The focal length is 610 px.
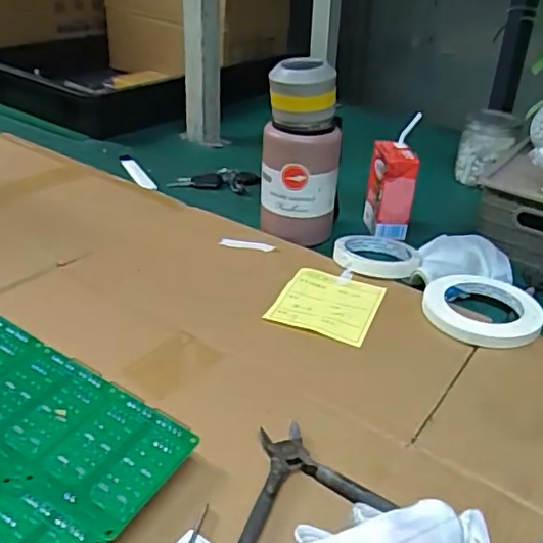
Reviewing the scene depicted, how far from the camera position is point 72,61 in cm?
119.8

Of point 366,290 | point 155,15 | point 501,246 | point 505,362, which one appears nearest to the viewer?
point 505,362

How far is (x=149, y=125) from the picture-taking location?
1.048 meters

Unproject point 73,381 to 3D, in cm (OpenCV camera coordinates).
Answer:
(-13.8, 7.7, 43.6)

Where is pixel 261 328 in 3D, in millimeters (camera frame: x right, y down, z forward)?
(-9, 52, 559)

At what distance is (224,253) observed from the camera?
68.4cm

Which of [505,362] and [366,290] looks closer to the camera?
[505,362]

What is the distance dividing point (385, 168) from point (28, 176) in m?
0.461

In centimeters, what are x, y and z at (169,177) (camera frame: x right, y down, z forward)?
(-14.0, -13.1, 84.7)

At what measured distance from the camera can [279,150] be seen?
665 millimetres

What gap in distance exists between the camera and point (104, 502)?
368 millimetres

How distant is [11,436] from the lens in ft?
1.294

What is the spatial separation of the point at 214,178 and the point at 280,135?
8.04 inches

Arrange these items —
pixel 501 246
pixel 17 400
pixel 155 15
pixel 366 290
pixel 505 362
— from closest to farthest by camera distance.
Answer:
1. pixel 17 400
2. pixel 505 362
3. pixel 366 290
4. pixel 501 246
5. pixel 155 15

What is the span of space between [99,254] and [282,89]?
26.2cm

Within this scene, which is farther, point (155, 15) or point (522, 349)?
point (155, 15)

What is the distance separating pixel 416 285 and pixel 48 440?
39.4 centimetres

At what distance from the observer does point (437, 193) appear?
93.5 centimetres

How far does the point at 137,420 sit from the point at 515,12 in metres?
0.821

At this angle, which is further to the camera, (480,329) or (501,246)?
(501,246)

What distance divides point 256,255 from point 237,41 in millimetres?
689

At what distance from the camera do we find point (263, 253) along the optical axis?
683 mm

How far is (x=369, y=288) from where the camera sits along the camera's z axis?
62.5 centimetres
